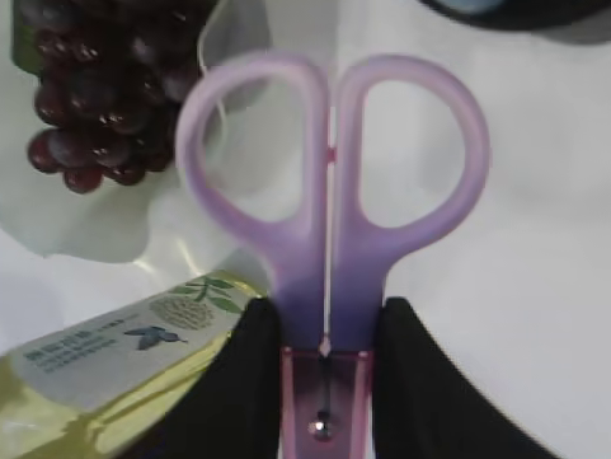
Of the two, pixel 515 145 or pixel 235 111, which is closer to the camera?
pixel 515 145

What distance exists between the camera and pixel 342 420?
0.118 metres

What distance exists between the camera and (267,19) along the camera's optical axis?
29.2cm

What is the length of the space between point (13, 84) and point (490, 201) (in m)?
0.287

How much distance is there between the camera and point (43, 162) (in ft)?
0.946

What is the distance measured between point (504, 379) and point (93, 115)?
205 mm

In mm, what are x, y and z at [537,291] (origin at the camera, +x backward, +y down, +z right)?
(-250, 25, 93)

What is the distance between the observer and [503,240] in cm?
25.3

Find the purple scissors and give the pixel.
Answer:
(329, 195)

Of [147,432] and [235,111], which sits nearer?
[147,432]

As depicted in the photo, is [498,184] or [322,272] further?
[498,184]

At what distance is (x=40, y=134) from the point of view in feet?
0.959

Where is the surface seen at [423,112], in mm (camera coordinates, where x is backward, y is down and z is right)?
(-259, -49, 50)

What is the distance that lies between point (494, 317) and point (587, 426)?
5.4cm

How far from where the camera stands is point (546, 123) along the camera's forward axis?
0.766 ft

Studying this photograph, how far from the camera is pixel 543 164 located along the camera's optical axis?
0.238m

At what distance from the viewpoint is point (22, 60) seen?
31.6 cm

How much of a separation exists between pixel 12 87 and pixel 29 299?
0.153 m
